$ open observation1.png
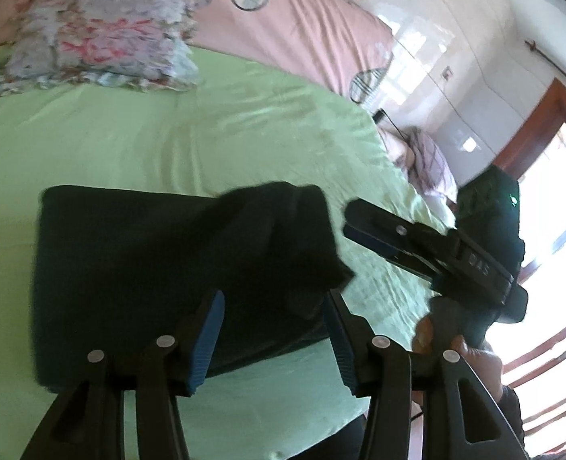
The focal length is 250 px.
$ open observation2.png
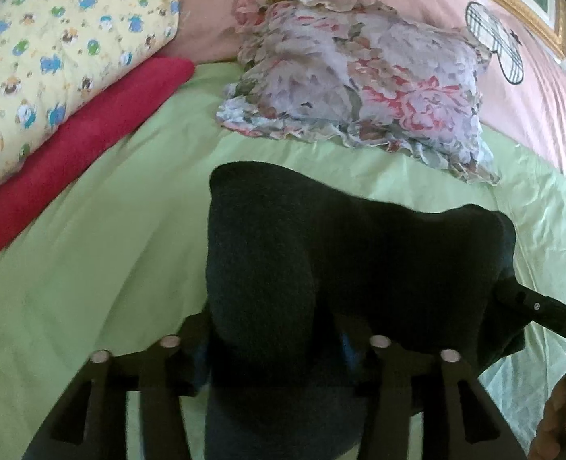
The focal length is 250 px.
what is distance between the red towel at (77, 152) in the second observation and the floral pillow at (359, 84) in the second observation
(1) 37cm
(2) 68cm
1
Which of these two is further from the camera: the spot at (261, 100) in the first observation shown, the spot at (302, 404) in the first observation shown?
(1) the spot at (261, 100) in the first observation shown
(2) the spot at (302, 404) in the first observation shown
1
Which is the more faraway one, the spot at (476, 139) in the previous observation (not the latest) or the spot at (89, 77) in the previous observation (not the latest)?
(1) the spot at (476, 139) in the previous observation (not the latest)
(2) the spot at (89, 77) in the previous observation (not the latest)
1
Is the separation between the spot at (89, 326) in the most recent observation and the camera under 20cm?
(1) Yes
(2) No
1
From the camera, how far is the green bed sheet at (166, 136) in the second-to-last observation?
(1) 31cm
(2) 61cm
1
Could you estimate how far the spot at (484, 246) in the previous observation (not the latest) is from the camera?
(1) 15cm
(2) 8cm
1
